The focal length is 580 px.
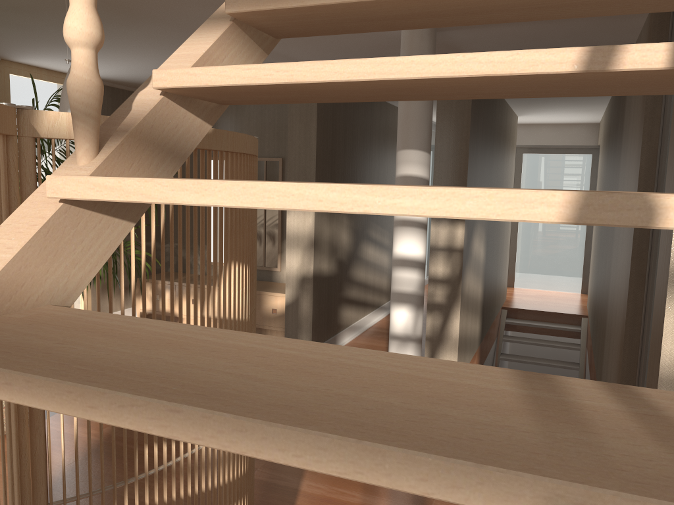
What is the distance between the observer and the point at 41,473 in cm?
115

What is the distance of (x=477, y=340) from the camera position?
538 cm

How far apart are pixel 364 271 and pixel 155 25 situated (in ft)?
10.6

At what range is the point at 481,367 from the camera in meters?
0.56

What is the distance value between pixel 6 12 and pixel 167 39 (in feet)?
3.02

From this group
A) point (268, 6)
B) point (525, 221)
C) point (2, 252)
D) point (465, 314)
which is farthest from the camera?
point (465, 314)

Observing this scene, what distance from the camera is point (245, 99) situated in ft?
3.37

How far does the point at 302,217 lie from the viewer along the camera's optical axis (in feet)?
15.5

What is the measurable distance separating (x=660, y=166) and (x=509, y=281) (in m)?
6.18

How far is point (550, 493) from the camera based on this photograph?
13.8 inches

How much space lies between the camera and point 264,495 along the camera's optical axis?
9.28 ft

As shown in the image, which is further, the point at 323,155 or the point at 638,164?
the point at 323,155

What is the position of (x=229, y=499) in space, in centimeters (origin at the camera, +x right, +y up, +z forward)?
(-29, -68, 159)

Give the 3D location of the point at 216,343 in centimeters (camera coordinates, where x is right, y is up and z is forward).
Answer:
(-13, -10, 61)

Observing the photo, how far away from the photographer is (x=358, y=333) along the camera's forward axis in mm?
5836

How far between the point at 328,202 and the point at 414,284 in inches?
113

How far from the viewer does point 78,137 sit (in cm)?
84

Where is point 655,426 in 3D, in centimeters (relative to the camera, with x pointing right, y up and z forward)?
(23, -13, 43)

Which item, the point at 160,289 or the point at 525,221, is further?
the point at 160,289

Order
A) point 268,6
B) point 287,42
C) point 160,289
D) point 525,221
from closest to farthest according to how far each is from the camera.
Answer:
point 525,221, point 268,6, point 287,42, point 160,289

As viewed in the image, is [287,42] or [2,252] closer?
[2,252]

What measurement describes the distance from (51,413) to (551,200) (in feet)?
12.9

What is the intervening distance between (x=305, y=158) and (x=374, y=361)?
13.8ft
